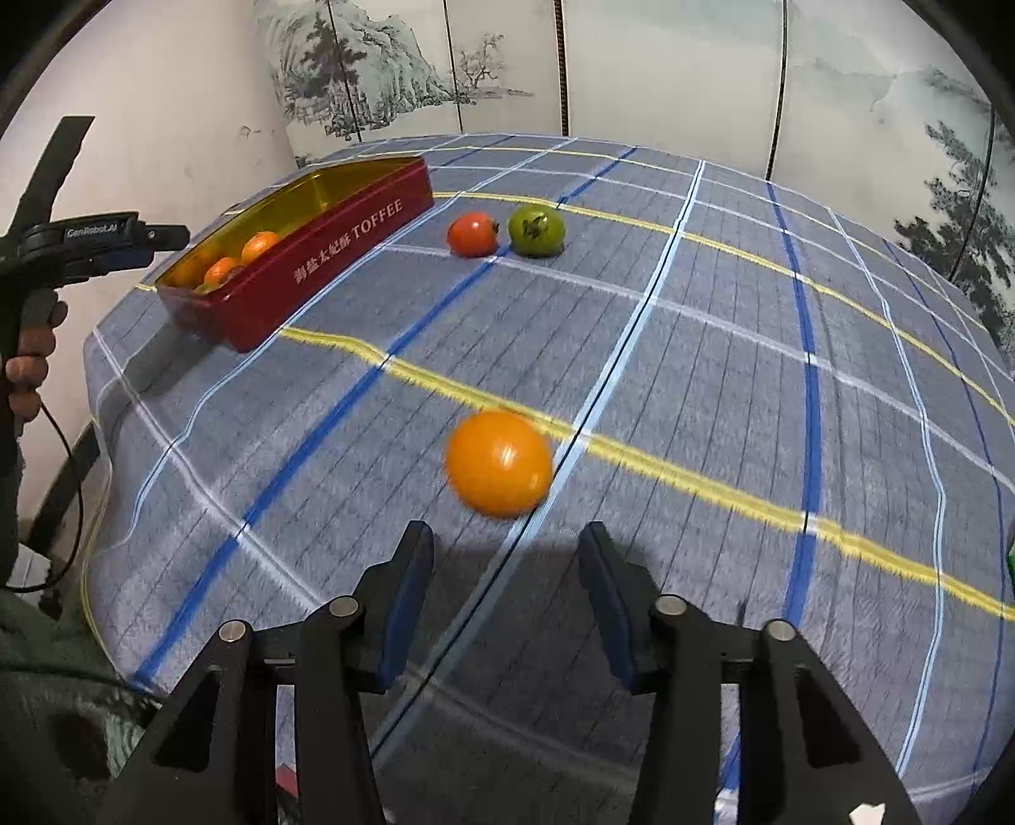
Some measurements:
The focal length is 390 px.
In OpenGL-style texture coordinates with v = 0 at the bottom of the image, which has the greater v, the small orange near (498,462) or the green tomato near (537,230)?
a: the small orange
b: the green tomato
b
Using the usual image convention with the origin at the top-left corner, which has a greater row index: the green tomato near (537,230) or the small orange near (498,462)?
a: the small orange
b: the green tomato
a
Suppose one were moved onto the camera's line of sight to the other, both keeping their distances. Which of the green tomato near (537,230) or the small orange near (498,462) would be blocked?
a: the small orange
b: the green tomato
b
